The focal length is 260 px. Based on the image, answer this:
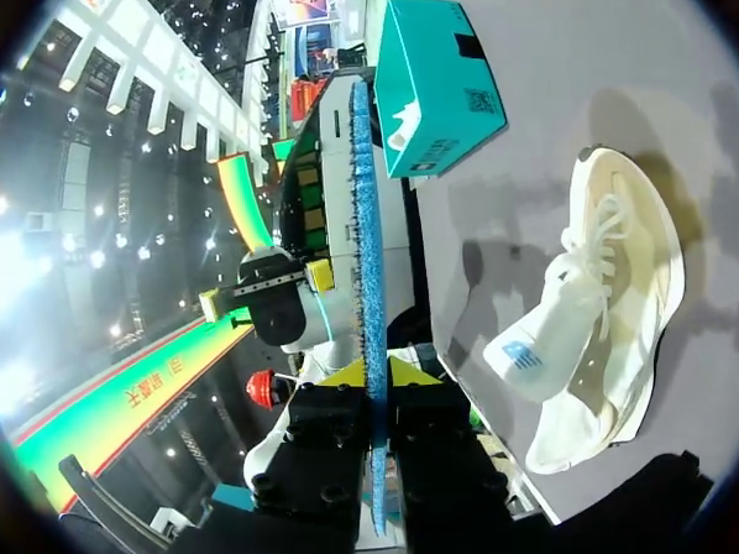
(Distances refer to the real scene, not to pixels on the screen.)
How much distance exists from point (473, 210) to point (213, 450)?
711.5 centimetres

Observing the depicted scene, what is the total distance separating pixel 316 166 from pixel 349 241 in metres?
0.883

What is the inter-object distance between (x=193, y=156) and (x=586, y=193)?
7.104m

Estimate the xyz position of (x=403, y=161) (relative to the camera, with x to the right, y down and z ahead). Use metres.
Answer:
(0.069, -0.239, 0.501)

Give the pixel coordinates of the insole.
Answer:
[371, 226]

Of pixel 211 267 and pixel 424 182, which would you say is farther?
pixel 211 267

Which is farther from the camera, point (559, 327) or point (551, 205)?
point (551, 205)

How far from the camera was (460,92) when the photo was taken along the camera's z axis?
29.1 centimetres

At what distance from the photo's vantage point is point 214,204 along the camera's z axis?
18.587 feet

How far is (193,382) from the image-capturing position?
4530 millimetres

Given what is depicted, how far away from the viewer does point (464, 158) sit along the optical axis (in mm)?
481

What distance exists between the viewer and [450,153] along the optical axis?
0.462 meters

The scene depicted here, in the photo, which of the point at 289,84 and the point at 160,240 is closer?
the point at 160,240

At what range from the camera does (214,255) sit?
18.984ft

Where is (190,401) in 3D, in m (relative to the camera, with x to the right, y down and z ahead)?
(-3.960, 2.800, 4.324)

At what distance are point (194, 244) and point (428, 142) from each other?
636.3 centimetres

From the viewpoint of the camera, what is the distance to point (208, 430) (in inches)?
177.79

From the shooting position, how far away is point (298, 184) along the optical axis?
8.530 ft
